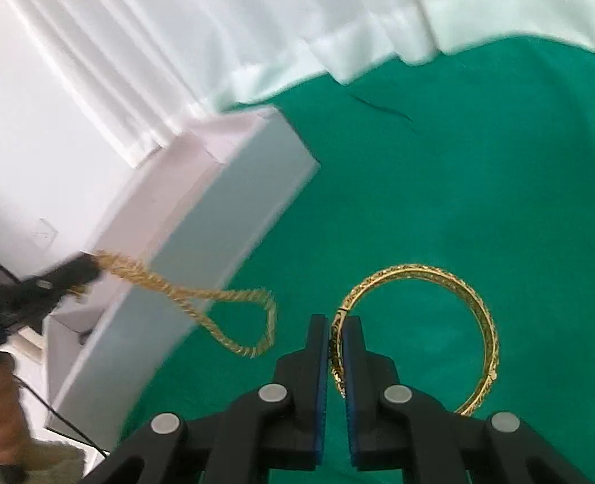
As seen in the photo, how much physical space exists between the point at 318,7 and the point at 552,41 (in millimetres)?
372

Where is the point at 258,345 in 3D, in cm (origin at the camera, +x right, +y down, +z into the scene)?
(-3.7, 9.5, 31.1)

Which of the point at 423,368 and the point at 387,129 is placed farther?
the point at 387,129

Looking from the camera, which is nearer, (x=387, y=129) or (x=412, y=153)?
(x=412, y=153)

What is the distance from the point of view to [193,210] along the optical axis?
1.188 ft

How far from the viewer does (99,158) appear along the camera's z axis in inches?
45.21

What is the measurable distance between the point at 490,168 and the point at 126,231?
0.59 metres

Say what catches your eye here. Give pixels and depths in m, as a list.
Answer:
- green cloth [593, 237]: 0.173 m

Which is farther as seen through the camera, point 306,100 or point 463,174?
point 306,100

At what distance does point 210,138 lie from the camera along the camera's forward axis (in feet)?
1.90

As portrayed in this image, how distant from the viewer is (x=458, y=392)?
183 mm

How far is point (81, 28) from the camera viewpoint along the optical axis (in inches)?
29.71

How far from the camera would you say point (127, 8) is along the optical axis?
666mm

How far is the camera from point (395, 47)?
47.3cm

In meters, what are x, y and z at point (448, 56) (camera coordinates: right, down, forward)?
(0.215, -0.272, 0.421)

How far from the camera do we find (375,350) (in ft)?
0.79

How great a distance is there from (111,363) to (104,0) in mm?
885

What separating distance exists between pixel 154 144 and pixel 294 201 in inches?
37.35
